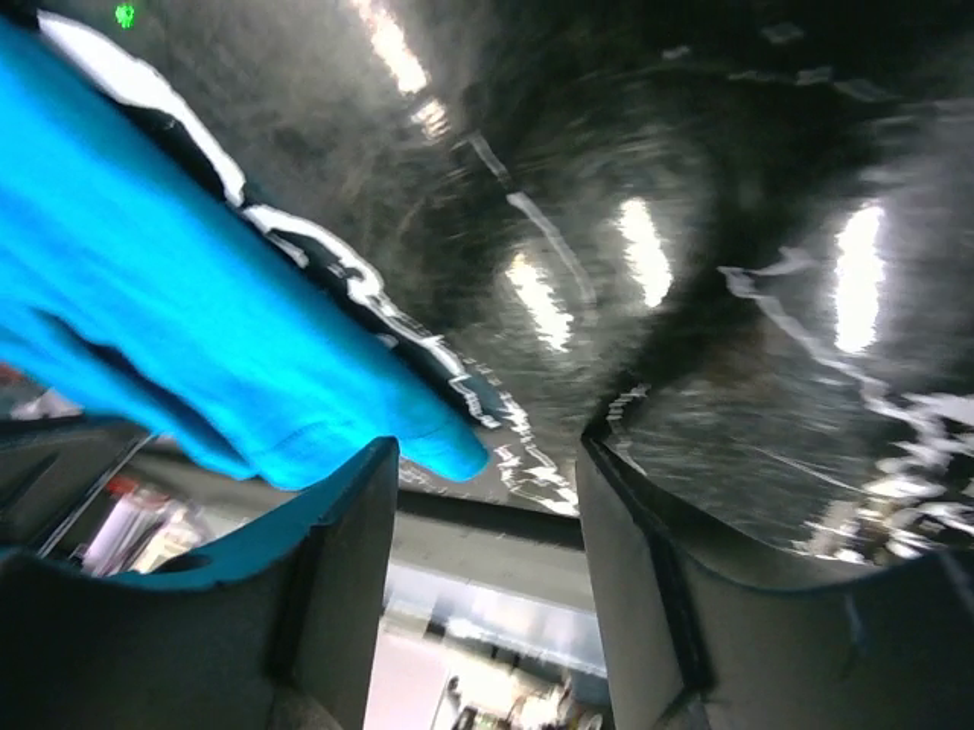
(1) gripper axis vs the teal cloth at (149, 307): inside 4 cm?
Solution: no
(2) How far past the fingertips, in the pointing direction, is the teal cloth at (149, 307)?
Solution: 1.1 in
